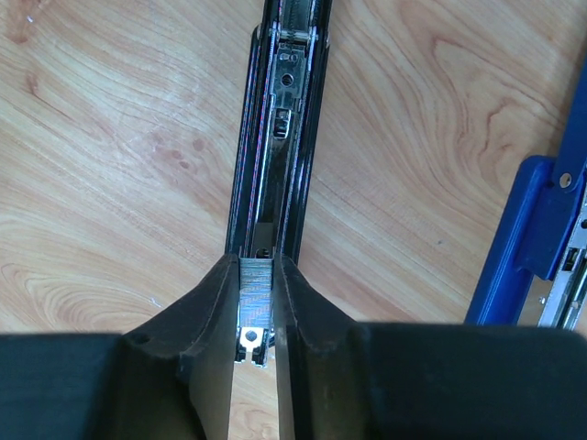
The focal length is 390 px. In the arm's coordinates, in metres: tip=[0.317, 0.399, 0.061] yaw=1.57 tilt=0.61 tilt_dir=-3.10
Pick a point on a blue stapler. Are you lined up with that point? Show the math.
Blue stapler: at (573, 188)
Where the gripper would land if lowered straight down: (239, 260)
Offset right in the picture ≈ 0.129 m
Offset up in the picture ≈ 0.027 m
Picture right, in the arm's axes = (cos(yaw), sin(yaw)) = (cos(1.57), sin(1.57)) = (0.001, 1.000)
Picture up, in the arm's axes = (-sin(yaw), cos(yaw)) = (-1.000, 0.001)
Move = offset right × picture right + offset up × picture up = 0.129 × (0.001, 1.000) + 0.027 × (-1.000, 0.001) = (-0.027, 0.129) m
Goal = tip + move = (0.317, 0.399) + (-0.027, 0.129) = (0.290, 0.528) m
Length of the move = √((-0.027)² + 0.129²) = 0.132 m
Lined up (within 0.02 m)? 0.132 ≥ 0.02, so no
